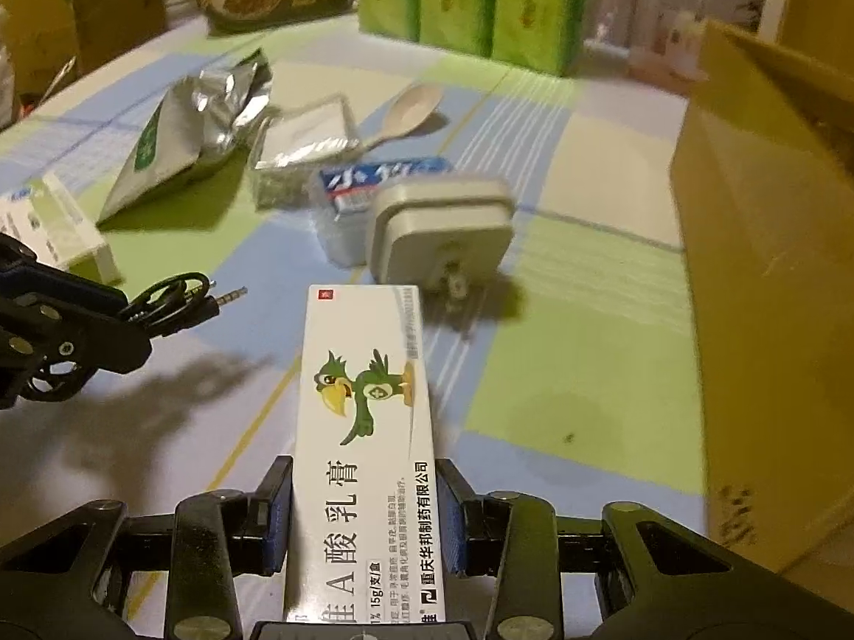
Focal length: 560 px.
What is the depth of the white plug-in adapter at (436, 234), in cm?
24.6
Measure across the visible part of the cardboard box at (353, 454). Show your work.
True span ≈ 3.4 cm
Edges: (294, 454), (433, 454)
Apparent span = 433 − 294 = 139 px
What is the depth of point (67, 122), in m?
0.434
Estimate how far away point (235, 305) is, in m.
0.264
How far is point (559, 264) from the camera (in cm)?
28.8
